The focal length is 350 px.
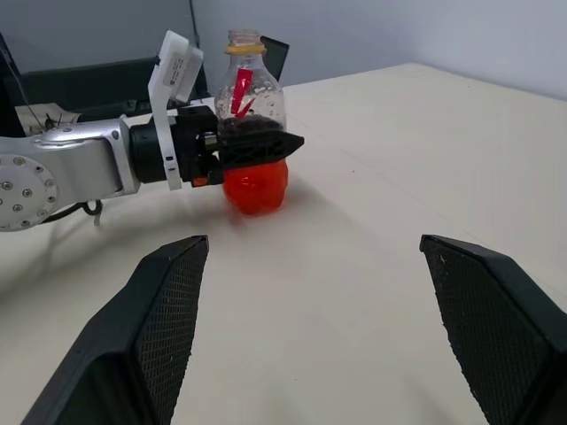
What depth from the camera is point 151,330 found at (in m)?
0.06

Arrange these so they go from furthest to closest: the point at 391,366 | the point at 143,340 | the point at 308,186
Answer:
the point at 308,186 → the point at 391,366 → the point at 143,340

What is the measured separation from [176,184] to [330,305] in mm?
152

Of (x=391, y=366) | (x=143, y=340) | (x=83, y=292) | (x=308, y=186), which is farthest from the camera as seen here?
(x=308, y=186)

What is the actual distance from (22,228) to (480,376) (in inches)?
10.91

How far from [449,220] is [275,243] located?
15.9 centimetres

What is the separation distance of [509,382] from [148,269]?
76 millimetres

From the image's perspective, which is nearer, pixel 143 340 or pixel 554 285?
pixel 143 340

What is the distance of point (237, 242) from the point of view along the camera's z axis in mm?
308

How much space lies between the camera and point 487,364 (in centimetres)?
7.2

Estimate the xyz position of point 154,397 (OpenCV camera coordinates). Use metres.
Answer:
(-0.023, 0.034, 0.064)

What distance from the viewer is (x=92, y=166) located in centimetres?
25.7

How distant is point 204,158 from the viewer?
0.28 meters

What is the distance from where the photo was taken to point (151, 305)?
6.5 cm

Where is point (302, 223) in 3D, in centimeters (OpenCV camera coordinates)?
(2.3, 0.7, 32.4)

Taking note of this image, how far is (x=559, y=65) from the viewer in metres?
0.57

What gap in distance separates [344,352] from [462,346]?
0.463 ft

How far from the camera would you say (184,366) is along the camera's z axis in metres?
0.08

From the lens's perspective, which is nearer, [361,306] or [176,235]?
[361,306]

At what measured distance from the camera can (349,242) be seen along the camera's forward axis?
298mm

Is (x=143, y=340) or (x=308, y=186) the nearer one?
(x=143, y=340)

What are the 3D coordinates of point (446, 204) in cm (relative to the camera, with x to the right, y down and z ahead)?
(16.5, -1.1, 33.7)
